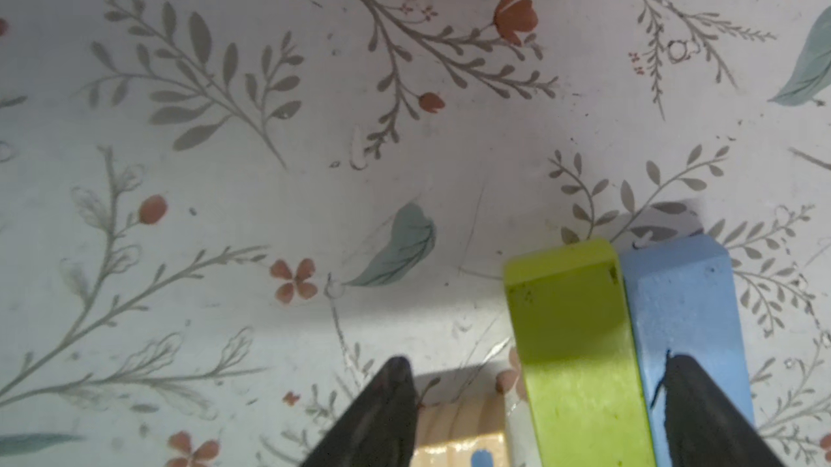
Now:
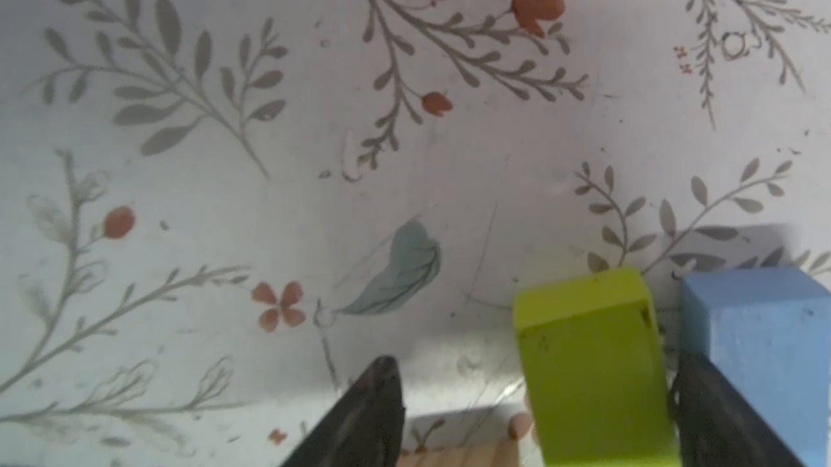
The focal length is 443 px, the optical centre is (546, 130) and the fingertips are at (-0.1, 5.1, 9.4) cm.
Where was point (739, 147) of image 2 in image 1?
[685, 135]
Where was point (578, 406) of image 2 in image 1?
[556, 354]
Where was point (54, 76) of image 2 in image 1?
[98, 83]
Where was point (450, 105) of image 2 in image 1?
[442, 103]
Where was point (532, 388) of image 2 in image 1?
[517, 340]
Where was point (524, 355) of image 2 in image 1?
[511, 319]
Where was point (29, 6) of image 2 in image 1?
[78, 22]
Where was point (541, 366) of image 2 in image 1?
[527, 325]
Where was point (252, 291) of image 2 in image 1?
[270, 268]
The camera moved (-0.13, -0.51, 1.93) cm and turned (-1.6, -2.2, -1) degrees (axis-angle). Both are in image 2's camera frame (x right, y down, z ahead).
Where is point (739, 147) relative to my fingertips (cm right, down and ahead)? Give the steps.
Match in image 1: (685, 135)
Lens distortion: small
Corrected for the turn = (685, 135) rotated by (1.6, 2.2, 1) degrees = (704, 125)
Parallax in x = 704 − 739 = -35 px
Pixels from centre = 704 − 546 = 158 px
Depth = (focal length × move right − pixels from centre × move ahead) ÷ parallax = (443 × (-0.13) − 158 × 1.93) ÷ (-35) = (-57.59 − 304.94) ÷ (-35) = -362.53 ÷ (-35) = 10.4 cm
Right of the camera = (x − centre x) × depth ÷ focal length = (739 − 546) × 10.4 ÷ 443 = 4.5 cm
Down from the camera = (y − centre y) × depth ÷ focal length = (147 − 130) × 10.4 ÷ 443 = 0.4 cm
Offset = (right, down, depth) − fingertips = (4.5, 0.4, 10.4) − (-0.1, 5.1, 9.4) = (4.6, -4.7, 1.0) cm
Between the fingers? no
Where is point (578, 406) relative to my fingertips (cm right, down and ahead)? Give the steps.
Match in image 1: (556, 354)
Lens distortion: small
Corrected for the turn = (556, 354) rotated by (1.6, 2.2, 1) degrees = (569, 339)
Parallax in y = 339 − 406 = -67 px
Pixels from centre = 339 − 130 = 209 px
Depth = (focal length × move down − pixels from centre × move ahead) ÷ parallax = (443 × (-0.51) − 209 × 1.93) ÷ (-67) = (-225.93 − 403.37) ÷ (-67) = -629.3 ÷ (-67) = 9.4 cm
Right of the camera ≈ 0.7 cm
Down from the camera ≈ 5.5 cm
Offset = (right, down, depth) − fingertips = (0.7, 5.5, 9.4) − (-0.1, 5.1, 9.4) = (0.8, 0.4, 0.0) cm
Between the fingers? yes
